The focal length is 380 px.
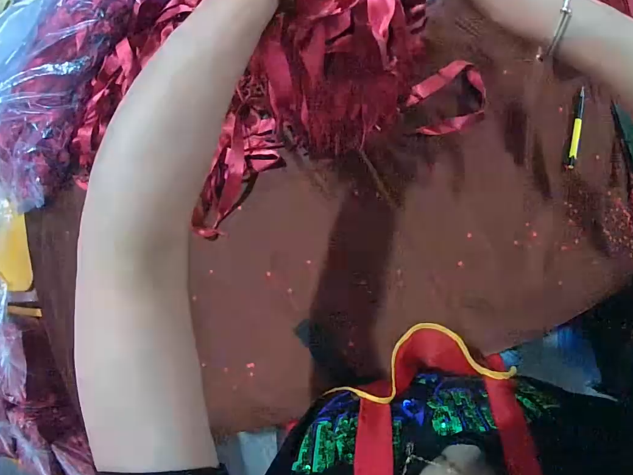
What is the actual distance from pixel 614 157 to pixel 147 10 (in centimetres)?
70.5

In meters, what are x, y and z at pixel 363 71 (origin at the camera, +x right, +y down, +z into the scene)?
(0.040, -0.147, 0.308)

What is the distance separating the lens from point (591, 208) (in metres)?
0.406

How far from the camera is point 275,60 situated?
252 mm

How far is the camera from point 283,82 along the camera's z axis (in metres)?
0.262

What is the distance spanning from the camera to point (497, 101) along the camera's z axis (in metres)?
0.427

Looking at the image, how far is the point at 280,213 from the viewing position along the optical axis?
82.4 centimetres

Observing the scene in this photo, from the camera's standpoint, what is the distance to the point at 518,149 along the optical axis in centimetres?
42.2

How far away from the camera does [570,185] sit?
1.349ft

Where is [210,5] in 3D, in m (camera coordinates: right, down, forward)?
(-0.064, -0.125, 0.174)

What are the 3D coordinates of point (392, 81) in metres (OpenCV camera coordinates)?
(0.070, -0.147, 0.327)

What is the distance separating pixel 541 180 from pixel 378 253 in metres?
0.235

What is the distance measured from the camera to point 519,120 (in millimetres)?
423

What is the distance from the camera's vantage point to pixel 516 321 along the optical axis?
41.1 cm
